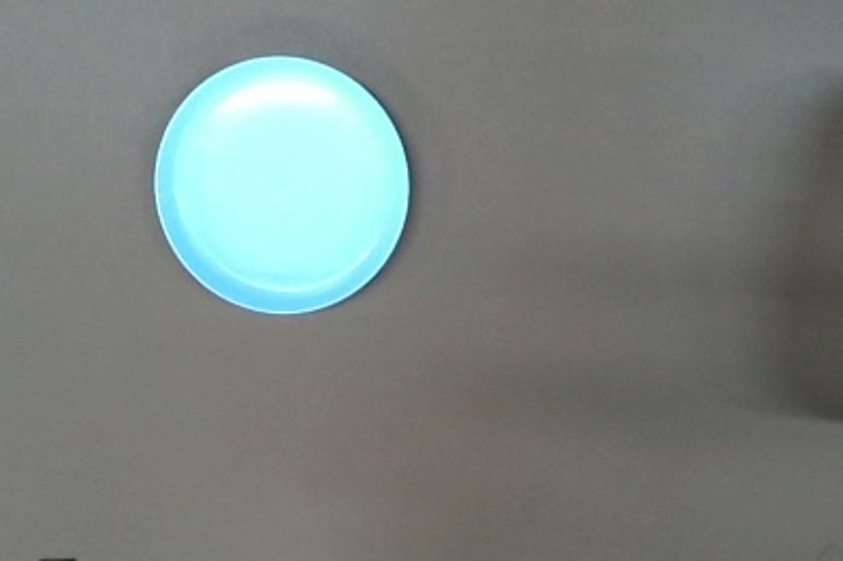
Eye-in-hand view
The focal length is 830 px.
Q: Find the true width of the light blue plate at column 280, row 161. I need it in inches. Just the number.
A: 7.2
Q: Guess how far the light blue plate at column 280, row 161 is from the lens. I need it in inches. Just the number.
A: 23.8
